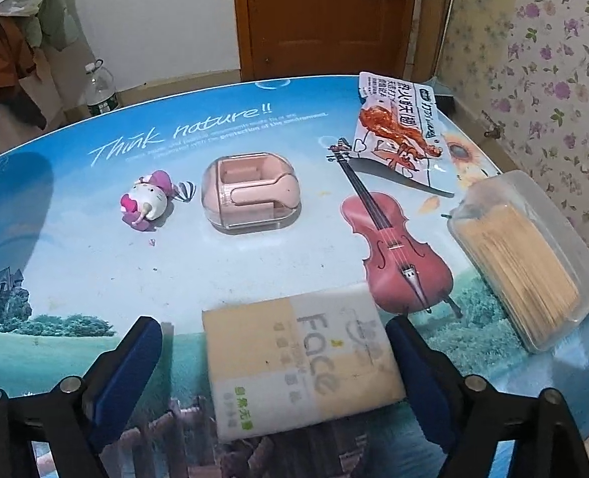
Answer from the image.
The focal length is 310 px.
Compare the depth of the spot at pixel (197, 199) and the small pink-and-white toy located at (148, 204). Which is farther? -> The spot at pixel (197, 199).
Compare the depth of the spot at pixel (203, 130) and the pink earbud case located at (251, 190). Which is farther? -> The spot at pixel (203, 130).
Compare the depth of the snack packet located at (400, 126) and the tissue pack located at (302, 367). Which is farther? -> The snack packet.
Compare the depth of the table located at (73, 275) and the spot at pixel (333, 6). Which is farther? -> The spot at pixel (333, 6).
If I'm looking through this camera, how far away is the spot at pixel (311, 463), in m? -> 0.088 metres.
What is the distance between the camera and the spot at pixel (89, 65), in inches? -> 39.0 inches.
